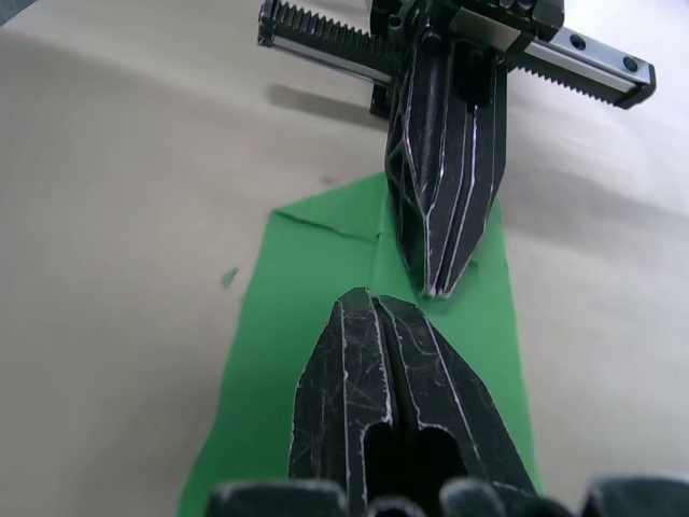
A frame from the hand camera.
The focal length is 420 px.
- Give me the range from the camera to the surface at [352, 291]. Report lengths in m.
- ~0.105 m
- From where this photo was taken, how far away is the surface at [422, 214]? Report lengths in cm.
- ~11.1 cm
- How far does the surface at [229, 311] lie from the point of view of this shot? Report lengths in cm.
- ~10.2 cm
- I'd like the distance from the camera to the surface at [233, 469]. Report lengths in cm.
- ~8.3 cm
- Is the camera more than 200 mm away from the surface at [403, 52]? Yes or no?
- no
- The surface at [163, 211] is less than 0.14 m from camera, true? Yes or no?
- yes
